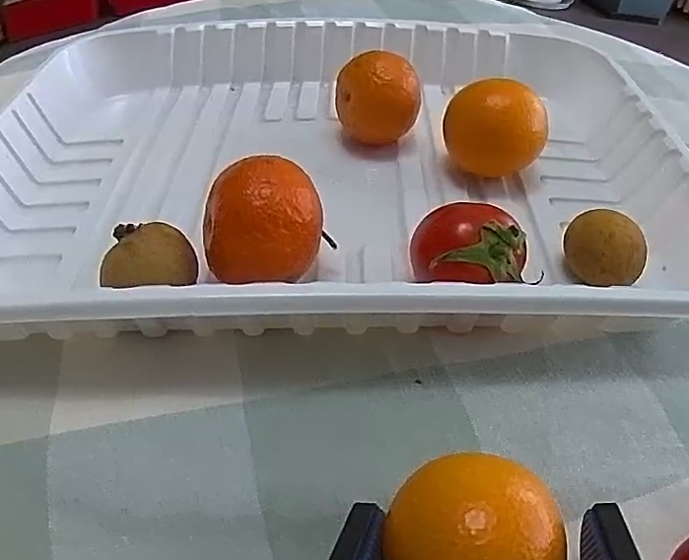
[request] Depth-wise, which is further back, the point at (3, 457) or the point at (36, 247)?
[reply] The point at (36, 247).
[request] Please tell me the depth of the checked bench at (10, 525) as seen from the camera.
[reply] 12.6 cm.
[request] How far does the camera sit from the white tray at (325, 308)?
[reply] 13.9 cm.
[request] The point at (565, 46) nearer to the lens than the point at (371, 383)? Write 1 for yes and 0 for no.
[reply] 0
